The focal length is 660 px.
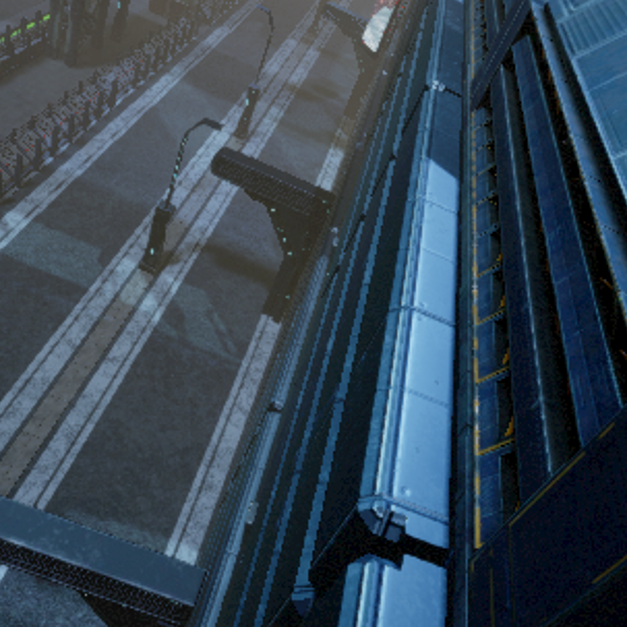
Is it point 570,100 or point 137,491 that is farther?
point 137,491

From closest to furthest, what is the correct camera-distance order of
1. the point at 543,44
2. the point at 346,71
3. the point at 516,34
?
the point at 543,44 → the point at 516,34 → the point at 346,71

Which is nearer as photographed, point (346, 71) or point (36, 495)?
point (36, 495)

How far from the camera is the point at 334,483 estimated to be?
12.4ft

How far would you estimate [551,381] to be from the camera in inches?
111

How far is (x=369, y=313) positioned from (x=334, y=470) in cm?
145

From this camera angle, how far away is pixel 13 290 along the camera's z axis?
1905 cm

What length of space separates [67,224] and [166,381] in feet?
22.9

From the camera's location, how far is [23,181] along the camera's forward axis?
2259cm

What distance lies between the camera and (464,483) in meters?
3.09

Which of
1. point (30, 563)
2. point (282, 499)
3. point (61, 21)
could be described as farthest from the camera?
point (61, 21)

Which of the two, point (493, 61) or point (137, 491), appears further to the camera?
point (137, 491)

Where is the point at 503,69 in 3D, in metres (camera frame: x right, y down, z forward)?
(1.80, -2.29, 6.15)

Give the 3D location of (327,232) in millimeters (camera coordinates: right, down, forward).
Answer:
(393, -1967, 16183)

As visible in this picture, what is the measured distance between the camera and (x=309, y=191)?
18859 millimetres

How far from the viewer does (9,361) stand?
17322 millimetres

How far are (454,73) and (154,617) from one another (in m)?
8.66

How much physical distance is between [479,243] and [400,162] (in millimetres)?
2702

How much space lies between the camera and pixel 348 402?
4358 mm

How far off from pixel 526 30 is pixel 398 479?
186 inches

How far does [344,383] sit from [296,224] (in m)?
14.8

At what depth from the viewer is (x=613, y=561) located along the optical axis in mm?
1857

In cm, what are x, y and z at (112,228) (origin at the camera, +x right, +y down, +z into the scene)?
(-667, -284, 2248)
